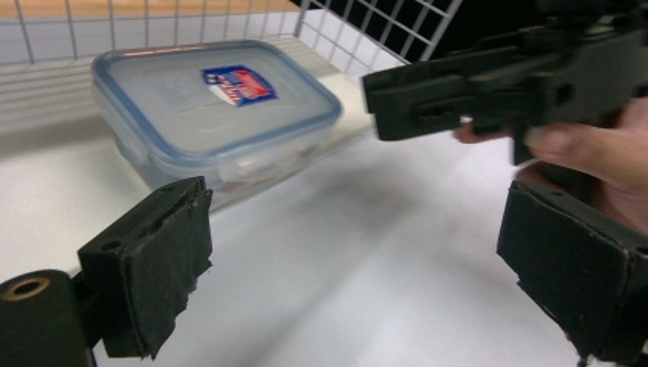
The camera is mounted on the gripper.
> Distance of the plastic box from the lens?
A) 8 cm
B) 4 cm
C) 17 cm
D) 37 cm
C) 17 cm
> Would you mind estimating how wide the plastic box is?
A) 13 cm
B) 4 cm
C) 7 cm
D) 2 cm
A) 13 cm
